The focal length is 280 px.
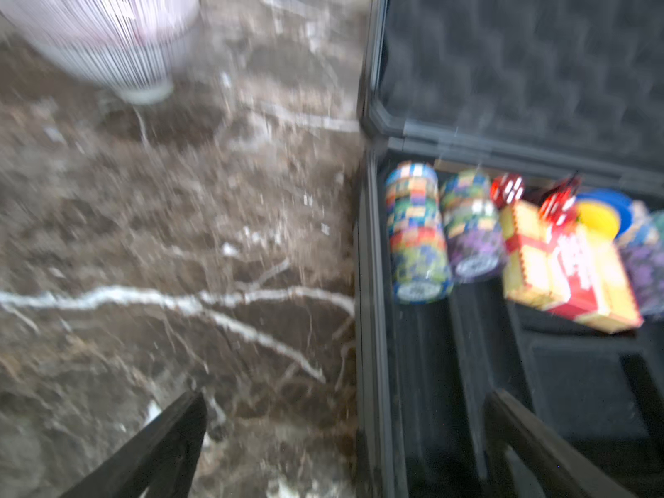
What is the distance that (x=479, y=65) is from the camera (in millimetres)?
217

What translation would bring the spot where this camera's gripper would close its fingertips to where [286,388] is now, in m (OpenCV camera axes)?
(-0.030, 0.026, 0.068)

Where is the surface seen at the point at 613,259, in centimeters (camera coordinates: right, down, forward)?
(20.6, 0.8, 19.5)

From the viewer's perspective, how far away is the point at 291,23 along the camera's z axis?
317 millimetres

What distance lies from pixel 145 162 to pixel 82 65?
59mm

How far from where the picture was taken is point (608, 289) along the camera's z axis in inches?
7.14

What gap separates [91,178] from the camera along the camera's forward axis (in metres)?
0.20

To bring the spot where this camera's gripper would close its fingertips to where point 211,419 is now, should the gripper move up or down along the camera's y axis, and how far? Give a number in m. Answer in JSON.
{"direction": "down", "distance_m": 0.035}

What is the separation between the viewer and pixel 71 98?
223 millimetres

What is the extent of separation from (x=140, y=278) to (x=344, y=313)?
12.8cm

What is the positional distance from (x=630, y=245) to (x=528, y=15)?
0.19 meters

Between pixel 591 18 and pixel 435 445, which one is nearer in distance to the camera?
pixel 435 445

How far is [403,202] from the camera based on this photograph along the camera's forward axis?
18.1 centimetres

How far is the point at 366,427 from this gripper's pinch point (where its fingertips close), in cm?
6.1

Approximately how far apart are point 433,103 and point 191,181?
18.7cm

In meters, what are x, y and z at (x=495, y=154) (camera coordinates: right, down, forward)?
(0.123, -0.066, 0.205)

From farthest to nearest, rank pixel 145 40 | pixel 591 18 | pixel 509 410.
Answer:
pixel 591 18, pixel 145 40, pixel 509 410

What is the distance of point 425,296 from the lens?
6.90 inches

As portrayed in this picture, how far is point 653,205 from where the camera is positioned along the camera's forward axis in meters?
0.23

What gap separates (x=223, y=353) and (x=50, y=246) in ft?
0.40

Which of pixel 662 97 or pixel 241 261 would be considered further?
pixel 662 97

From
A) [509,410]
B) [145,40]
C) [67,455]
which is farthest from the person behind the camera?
[145,40]

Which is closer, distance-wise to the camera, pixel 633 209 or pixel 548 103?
pixel 633 209

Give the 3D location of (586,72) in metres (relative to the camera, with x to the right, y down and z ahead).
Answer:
(0.210, -0.136, 0.220)

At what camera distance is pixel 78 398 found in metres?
0.15

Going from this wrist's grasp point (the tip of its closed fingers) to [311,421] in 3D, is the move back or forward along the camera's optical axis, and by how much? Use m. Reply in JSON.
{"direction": "forward", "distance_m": 0.063}

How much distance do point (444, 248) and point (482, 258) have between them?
0.090 ft
